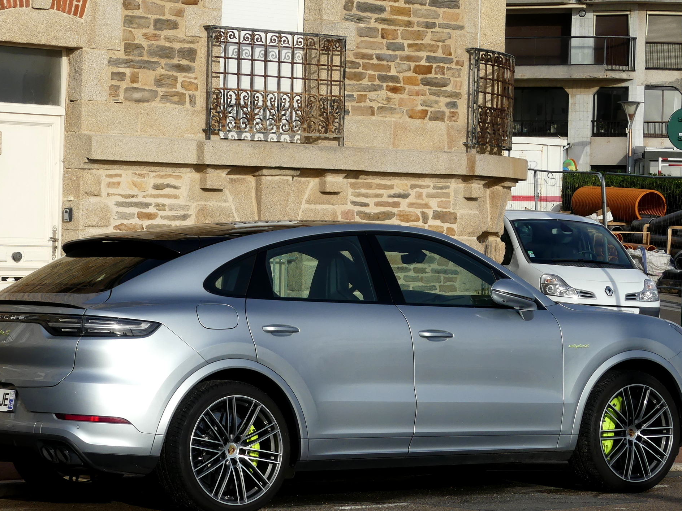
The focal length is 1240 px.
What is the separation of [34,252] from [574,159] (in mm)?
45253

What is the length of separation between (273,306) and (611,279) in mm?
10155

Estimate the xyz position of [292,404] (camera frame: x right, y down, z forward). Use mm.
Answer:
(-263, 816, 6767)

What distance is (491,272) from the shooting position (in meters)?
7.72

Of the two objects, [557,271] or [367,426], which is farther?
[557,271]

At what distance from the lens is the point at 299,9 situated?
14341mm

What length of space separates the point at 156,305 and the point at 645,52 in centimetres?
5131

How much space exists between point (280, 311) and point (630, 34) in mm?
50692

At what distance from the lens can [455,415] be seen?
24.0ft

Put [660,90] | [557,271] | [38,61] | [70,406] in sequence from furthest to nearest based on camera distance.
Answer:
[660,90], [557,271], [38,61], [70,406]

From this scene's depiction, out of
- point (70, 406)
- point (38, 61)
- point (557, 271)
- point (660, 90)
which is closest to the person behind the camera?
point (70, 406)

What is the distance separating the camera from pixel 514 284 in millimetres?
7557

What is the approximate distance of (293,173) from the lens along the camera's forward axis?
13.9m

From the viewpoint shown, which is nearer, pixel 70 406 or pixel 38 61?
pixel 70 406

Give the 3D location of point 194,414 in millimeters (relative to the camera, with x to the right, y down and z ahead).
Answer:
(-764, 831, 6468)

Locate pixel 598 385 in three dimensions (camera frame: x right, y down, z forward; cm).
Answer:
(162, 82, 786)

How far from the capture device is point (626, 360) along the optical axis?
26.0 feet

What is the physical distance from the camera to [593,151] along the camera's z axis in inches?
2167

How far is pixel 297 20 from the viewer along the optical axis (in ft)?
47.0

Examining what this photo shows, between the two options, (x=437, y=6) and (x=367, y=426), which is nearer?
(x=367, y=426)

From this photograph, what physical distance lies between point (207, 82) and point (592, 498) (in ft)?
24.0

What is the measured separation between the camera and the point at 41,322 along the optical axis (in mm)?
6477

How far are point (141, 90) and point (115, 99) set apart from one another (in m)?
0.31
